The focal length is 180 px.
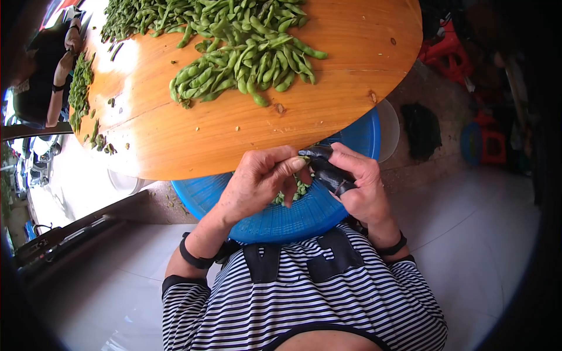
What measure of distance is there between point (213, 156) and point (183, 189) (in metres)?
0.116

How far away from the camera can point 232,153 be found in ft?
0.886

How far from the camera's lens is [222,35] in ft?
0.733

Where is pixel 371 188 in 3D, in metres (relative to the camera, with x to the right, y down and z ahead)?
(0.117, 0.027, 0.187)

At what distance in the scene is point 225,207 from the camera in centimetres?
20.7

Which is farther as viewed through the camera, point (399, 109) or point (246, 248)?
point (399, 109)

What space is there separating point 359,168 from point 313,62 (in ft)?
0.585

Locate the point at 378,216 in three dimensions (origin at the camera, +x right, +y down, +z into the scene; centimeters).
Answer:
(13.3, 6.3, 18.8)

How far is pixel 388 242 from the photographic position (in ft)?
0.767

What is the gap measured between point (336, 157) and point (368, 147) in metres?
0.139

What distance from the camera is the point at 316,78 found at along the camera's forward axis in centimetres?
24.8

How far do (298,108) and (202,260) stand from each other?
28.7 cm

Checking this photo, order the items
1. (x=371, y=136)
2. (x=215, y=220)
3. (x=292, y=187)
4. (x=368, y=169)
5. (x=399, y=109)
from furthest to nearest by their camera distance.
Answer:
1. (x=399, y=109)
2. (x=371, y=136)
3. (x=292, y=187)
4. (x=215, y=220)
5. (x=368, y=169)

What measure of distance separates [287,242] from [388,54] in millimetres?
398

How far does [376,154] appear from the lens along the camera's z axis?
0.281 m

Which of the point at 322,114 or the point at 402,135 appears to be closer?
the point at 322,114

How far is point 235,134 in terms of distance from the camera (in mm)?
265

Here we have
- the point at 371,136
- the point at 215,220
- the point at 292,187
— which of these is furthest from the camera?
the point at 371,136

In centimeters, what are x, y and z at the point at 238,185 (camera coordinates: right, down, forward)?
(-3.8, 2.4, 20.6)

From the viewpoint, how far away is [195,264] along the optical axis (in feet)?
0.823

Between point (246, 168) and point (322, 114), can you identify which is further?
point (322, 114)

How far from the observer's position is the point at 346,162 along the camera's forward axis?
0.659 ft

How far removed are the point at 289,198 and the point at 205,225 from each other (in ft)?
0.401
